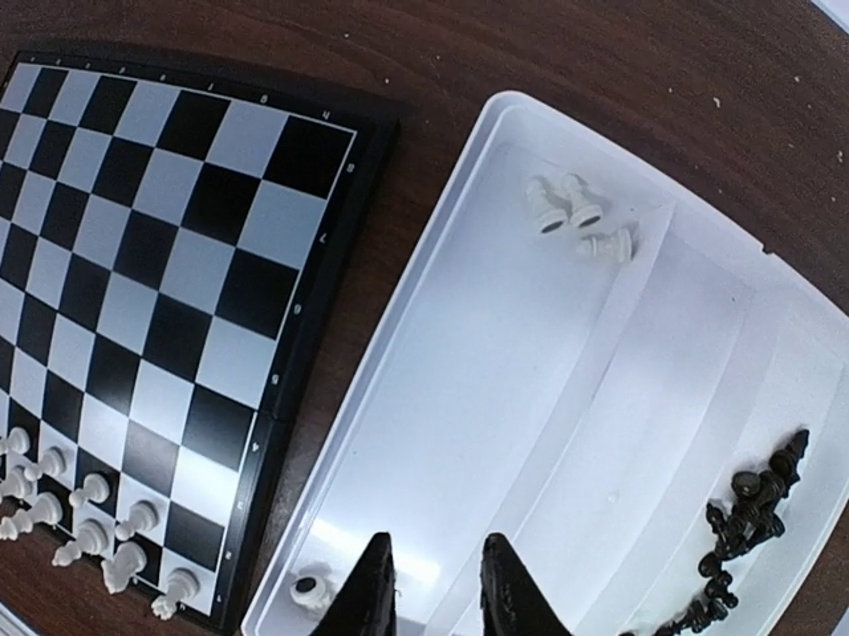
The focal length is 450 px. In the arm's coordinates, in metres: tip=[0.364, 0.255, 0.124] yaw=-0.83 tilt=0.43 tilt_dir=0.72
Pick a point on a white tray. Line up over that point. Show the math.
White tray: at (559, 400)
Spot straight below the gripper: (435, 439)
Gap right in the image ≈ 0.057 m
Gap up in the image ≈ 0.016 m
Image right, in the arm's axes = (cos(yaw), sin(yaw)) = (cos(-0.83), sin(-0.83)) = (0.675, -0.738)
Image up, in the arm's axes = (-sin(yaw), cos(yaw)) = (0.738, 0.675)
Move = gap right * image right + gap up * image up = 0.057 * (0.675, -0.738) + 0.016 * (0.738, 0.675) = (0.050, -0.031) m
New position = tip + move = (0.364, 0.255) + (0.050, -0.031) = (0.414, 0.224) m
Length of the move = sqrt(0.050^2 + (-0.031)^2) = 0.059 m
Lined up already (within 0.02 m)? 0.059 >= 0.02, so no
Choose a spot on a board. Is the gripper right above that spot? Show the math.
Board: at (183, 199)
Spot straight below the gripper: (435, 439)
Gap right in the image ≈ -0.112 m
Gap up in the image ≈ 0.110 m
Image right, in the arm's axes = (cos(yaw), sin(yaw)) = (cos(-0.83), sin(-0.83)) = (0.675, -0.738)
Image up, in the arm's axes = (-sin(yaw), cos(yaw)) = (0.738, 0.675)
Move = gap right * image right + gap up * image up = -0.112 * (0.675, -0.738) + 0.110 * (0.738, 0.675) = (0.006, 0.157) m
New position = tip + move = (0.364, 0.255) + (0.006, 0.157) = (0.370, 0.412) m
Length of the move = sqrt(0.006^2 + 0.157^2) = 0.157 m
Lined up (within 0.02 m)? 0.157 >= 0.02, so no
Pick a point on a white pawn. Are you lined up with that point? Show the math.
White pawn: at (183, 586)
Spot straight below the gripper: (435, 439)
Gap right in the image ≈ -0.129 m
Gap up in the image ≈ -0.082 m
Image right, in the arm's axes = (cos(yaw), sin(yaw)) = (cos(-0.83), sin(-0.83)) = (0.675, -0.738)
Image up, in the arm's axes = (-sin(yaw), cos(yaw)) = (0.738, 0.675)
Move = gap right * image right + gap up * image up = -0.129 * (0.675, -0.738) + (-0.082) * (0.738, 0.675) = (-0.148, 0.040) m
New position = tip + move = (0.364, 0.255) + (-0.148, 0.040) = (0.216, 0.295) m
Length of the move = sqrt((-0.148)^2 + 0.040^2) = 0.153 m
Lined up (within 0.02 m)? 0.153 >= 0.02, so no
